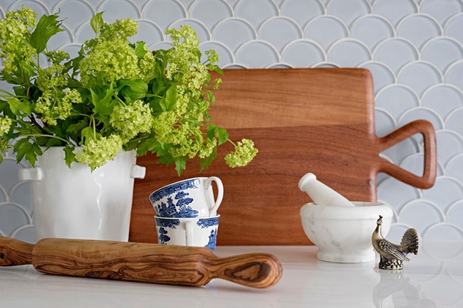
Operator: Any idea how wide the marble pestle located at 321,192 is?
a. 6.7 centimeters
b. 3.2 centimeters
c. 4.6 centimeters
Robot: b
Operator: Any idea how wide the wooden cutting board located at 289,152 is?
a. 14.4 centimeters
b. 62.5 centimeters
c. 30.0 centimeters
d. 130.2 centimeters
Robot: c
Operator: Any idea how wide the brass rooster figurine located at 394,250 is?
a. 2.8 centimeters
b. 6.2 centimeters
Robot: b
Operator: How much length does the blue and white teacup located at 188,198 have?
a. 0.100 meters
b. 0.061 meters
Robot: a
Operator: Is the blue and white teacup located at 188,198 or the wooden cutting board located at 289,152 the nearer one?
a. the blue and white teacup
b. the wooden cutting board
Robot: a
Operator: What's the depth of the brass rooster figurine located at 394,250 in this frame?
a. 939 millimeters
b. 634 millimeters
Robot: a
